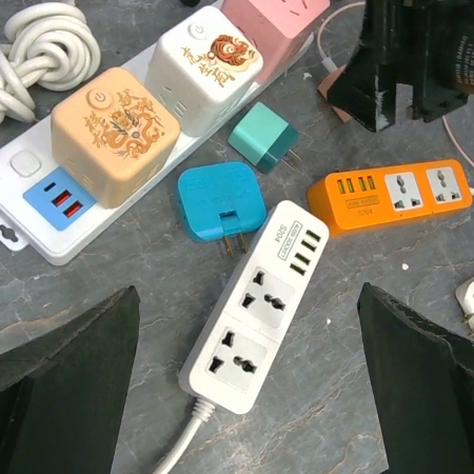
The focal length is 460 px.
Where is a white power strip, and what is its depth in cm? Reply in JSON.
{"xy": [224, 371], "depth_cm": 30.2}
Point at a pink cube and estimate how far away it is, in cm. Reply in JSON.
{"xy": [275, 14], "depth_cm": 32.4}
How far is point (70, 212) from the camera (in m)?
0.293
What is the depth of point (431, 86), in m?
0.314
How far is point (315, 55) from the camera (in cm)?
44.7
